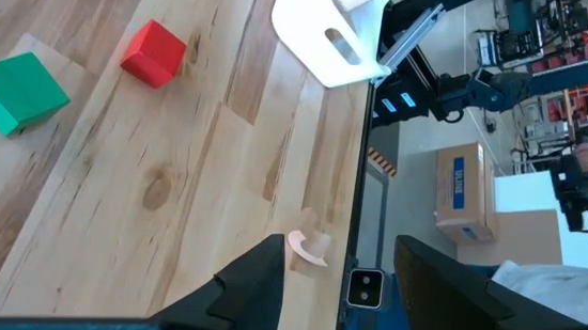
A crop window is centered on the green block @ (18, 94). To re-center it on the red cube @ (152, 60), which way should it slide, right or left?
right
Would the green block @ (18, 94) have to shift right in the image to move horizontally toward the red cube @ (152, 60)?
yes
